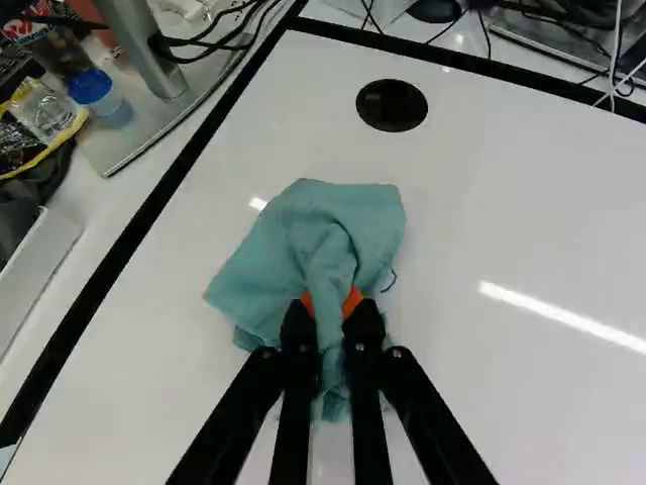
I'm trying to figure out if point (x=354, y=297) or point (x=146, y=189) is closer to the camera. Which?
point (x=354, y=297)
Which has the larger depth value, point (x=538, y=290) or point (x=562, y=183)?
point (x=562, y=183)
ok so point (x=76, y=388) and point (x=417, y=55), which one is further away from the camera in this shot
point (x=417, y=55)
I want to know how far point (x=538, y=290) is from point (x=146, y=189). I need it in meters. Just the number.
0.447
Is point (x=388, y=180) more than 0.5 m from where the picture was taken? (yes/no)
No
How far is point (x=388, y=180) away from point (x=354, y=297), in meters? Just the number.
0.160
